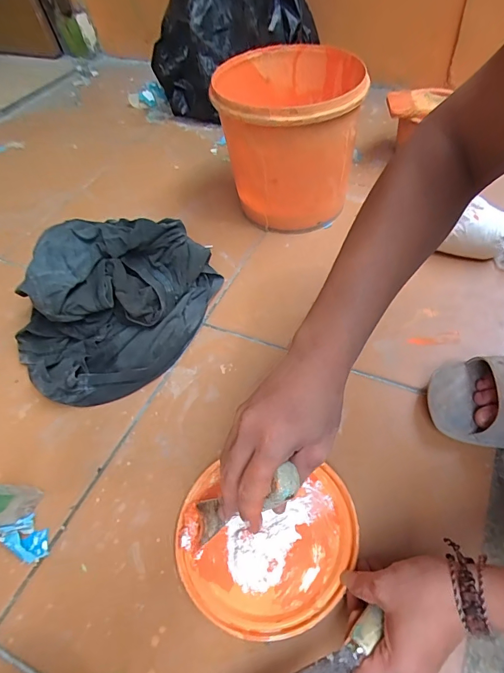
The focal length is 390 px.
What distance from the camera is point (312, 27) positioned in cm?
93.2

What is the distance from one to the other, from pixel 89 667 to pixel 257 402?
291mm

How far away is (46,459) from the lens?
18.51 inches

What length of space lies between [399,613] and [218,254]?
53.9cm

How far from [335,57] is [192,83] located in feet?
1.26

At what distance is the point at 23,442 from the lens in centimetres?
48.9

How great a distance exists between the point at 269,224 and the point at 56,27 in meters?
1.08

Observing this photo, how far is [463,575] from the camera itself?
10.21 inches

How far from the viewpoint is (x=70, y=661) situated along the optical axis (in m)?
0.34

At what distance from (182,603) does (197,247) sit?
0.46 metres

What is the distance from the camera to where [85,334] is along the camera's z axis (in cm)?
55.8

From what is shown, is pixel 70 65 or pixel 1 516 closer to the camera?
pixel 1 516

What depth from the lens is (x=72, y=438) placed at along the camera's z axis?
19.07 inches

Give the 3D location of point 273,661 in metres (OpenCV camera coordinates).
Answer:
(0.019, 0.280, 0.321)

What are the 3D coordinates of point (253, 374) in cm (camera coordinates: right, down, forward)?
(0.3, 5.0, 50.8)

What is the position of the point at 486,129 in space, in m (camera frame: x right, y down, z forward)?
(0.169, -0.148, 0.279)

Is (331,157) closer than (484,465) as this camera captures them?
No

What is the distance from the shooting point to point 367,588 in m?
0.30

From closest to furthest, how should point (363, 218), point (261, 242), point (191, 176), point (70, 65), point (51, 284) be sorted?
point (363, 218), point (51, 284), point (261, 242), point (191, 176), point (70, 65)

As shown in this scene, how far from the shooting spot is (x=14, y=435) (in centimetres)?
49.7

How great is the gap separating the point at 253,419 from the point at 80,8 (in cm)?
136.9

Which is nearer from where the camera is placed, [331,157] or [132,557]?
[132,557]

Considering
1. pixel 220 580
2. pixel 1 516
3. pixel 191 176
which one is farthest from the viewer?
pixel 191 176
